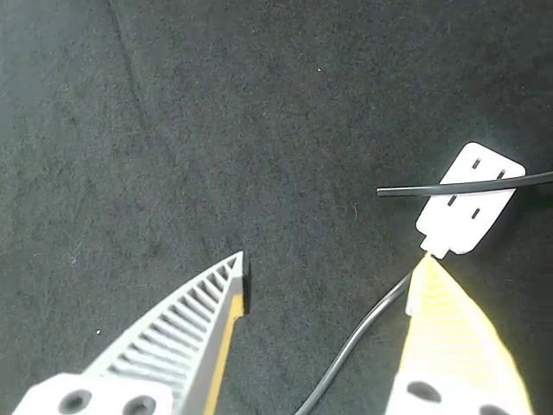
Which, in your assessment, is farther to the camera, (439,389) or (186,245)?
(186,245)

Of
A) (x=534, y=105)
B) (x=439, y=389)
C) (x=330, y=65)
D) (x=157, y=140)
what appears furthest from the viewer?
(x=157, y=140)

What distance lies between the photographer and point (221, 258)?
24.6 centimetres

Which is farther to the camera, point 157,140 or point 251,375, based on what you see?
point 157,140

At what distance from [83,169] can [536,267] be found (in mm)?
289

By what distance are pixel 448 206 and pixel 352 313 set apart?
0.250 ft

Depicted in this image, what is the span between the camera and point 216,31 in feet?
0.905

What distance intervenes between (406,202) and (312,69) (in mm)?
102

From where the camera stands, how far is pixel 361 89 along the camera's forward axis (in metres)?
0.239

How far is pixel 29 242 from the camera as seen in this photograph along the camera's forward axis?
0.950 ft

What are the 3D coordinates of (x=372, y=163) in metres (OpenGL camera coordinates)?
(0.062, 0.022, -0.229)

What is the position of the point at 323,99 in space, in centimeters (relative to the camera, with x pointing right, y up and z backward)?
(3.5, 6.3, -24.5)

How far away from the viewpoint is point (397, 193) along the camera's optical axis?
22.2cm

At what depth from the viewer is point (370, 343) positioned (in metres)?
0.213

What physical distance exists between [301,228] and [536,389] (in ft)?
0.458

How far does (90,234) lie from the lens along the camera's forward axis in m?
0.276

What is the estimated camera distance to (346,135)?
0.236 m

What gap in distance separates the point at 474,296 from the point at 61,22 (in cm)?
35.5

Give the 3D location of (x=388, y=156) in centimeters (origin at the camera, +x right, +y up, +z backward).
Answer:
(7.0, 2.7, -22.7)

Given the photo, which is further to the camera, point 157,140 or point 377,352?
point 157,140

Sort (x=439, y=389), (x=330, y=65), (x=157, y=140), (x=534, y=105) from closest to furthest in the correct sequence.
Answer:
(x=439, y=389)
(x=534, y=105)
(x=330, y=65)
(x=157, y=140)

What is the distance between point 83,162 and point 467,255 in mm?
259

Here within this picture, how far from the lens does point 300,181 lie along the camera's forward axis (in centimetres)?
24.0
